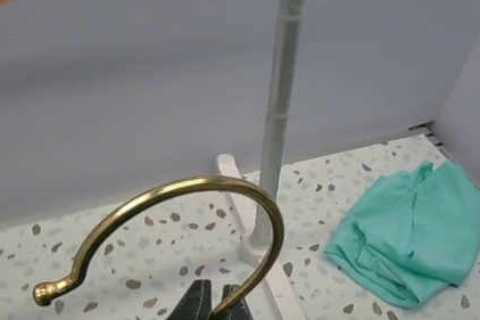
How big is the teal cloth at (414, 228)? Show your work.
Real span ≈ 19.8 cm
Edges: (368, 190), (468, 274)
Span in pixels = √((468 - 368)² + (274 - 190)²) = 131 px
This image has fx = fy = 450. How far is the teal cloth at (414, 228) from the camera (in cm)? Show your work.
Depth = focal length · real span / span in pixels = 450 · 19.8 / 131 = 68.0 cm
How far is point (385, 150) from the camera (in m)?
0.830
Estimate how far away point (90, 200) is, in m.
0.693
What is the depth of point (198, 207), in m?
0.702
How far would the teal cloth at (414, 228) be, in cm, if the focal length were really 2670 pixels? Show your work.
Depth = focal length · real span / span in pixels = 2670 · 19.8 / 131 = 403.6 cm
